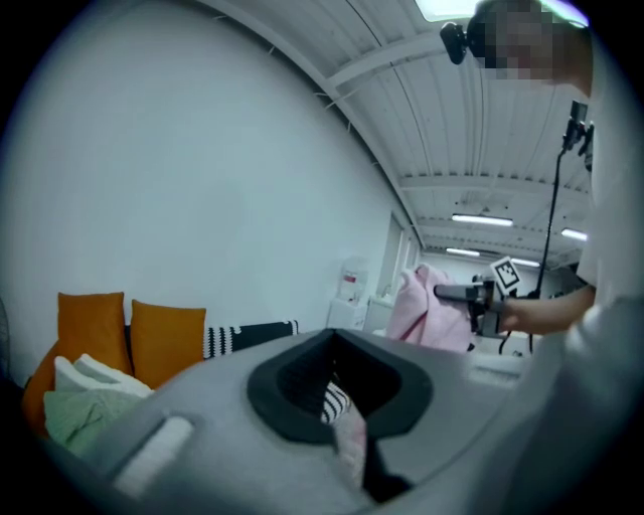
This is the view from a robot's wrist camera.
the camera and the cloth at <428, 312> less than 0.1m apart? -> no
Roughly how far is the cloth at <428, 312> from the surface at <426, 168> in the actual scene? Roughly is fine. -> around 3.0m
Where along the depth axis is the surface at <332, 294>, counting from the camera? Roughly is fine. -> around 1.9m
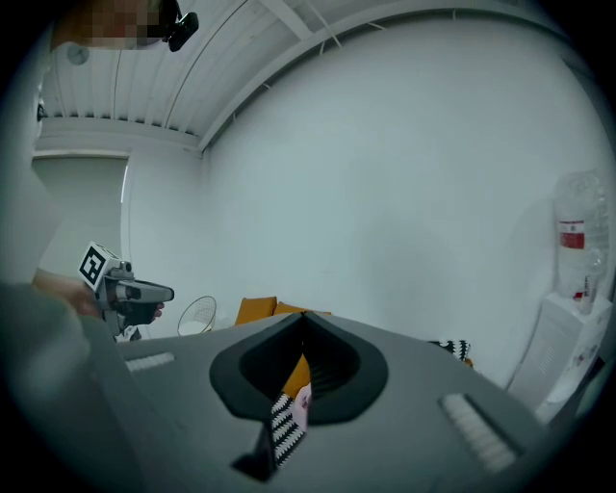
the camera and the surface at <211, 308> less than 0.93m apart? -> no
Roughly how far is the surface at <211, 308> from the surface at <217, 272> in the actual scene? Roughly is fine. -> around 0.5m
Where along the depth axis is the surface at <222, 126>, counting from the camera? Roughly is fine. -> around 1.6m
